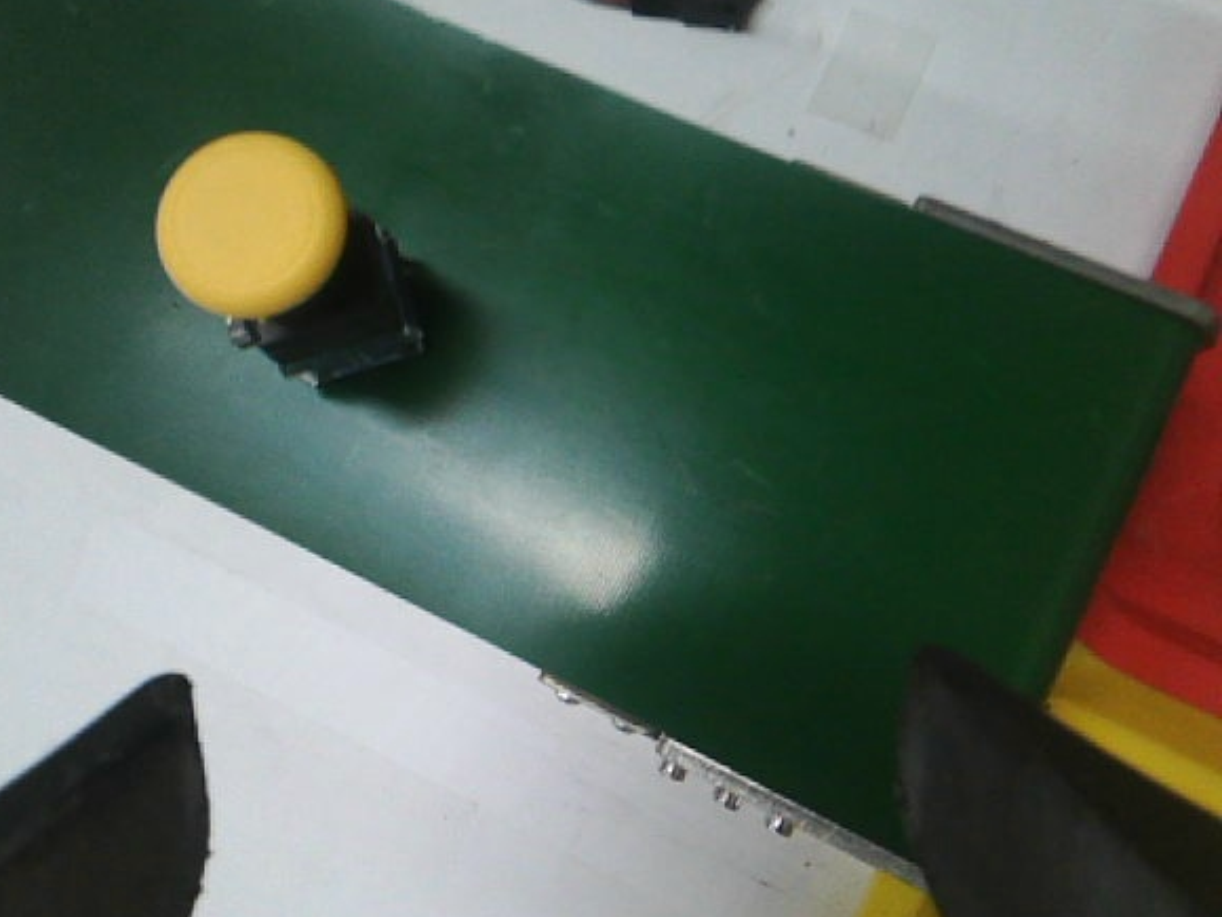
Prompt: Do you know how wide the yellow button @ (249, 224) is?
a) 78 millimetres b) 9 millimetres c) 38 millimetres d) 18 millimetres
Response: c)

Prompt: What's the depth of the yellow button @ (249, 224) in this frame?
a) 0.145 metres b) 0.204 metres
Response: b)

